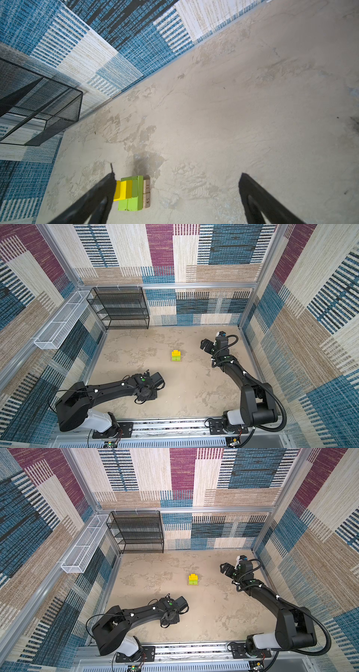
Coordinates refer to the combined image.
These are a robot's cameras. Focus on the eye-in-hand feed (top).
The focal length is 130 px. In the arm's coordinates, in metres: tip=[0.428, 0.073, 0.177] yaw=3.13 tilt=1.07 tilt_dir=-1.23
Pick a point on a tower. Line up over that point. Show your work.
Tower: pixel (132, 191)
Spot straight below the gripper: (226, 183)
Gap right in the picture ≈ -0.176 m
Gap up in the picture ≈ -0.013 m
Picture right, in the arm's axes = (cos(yaw), sin(yaw)) = (cos(3.13), sin(3.13)) = (-1.000, 0.012)
Picture up, in the arm's axes = (-sin(yaw), cos(yaw)) = (-0.012, -1.000)
Move = gap right × picture right + gap up × picture up = -0.176 × (-1.000, 0.012) + (-0.013) × (-0.012, -1.000) = (0.176, 0.011) m
New position = tip + move = (0.428, 0.073) + (0.176, 0.011) = (0.604, 0.084) m
Length of the move = √(0.176² + 0.011²) = 0.176 m
Lined up before moving (within 0.02 m)? 0.176 ≥ 0.02, so no
